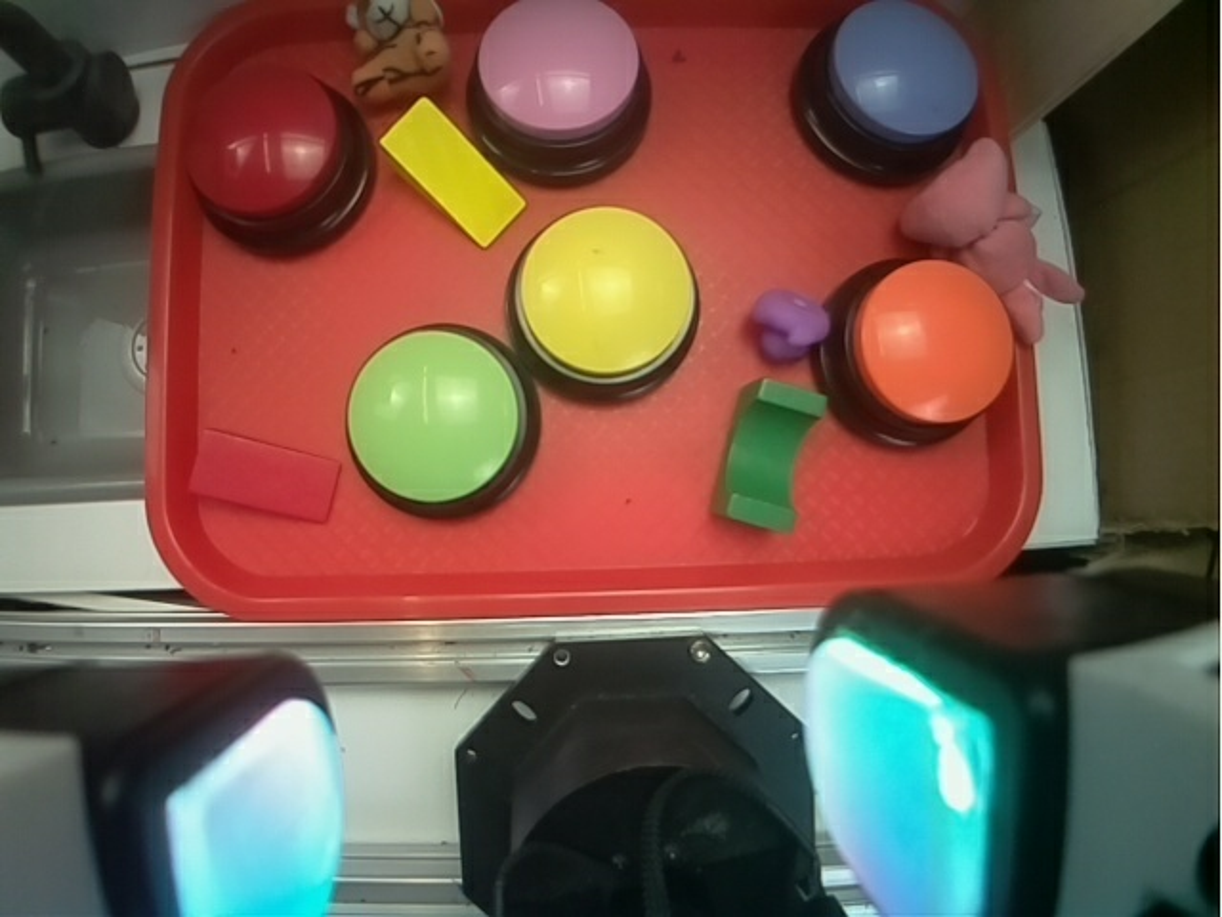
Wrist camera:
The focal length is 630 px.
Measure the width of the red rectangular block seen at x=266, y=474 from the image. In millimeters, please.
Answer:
approx. 30 mm
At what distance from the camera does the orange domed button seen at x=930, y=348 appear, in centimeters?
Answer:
approx. 26 cm
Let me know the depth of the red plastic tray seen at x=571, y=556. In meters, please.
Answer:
approx. 0.29 m
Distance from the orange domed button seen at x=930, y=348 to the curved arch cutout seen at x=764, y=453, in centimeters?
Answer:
approx. 8 cm
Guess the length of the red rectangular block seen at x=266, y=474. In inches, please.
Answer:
approx. 3 in
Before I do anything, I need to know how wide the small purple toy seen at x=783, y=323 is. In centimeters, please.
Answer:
approx. 3 cm
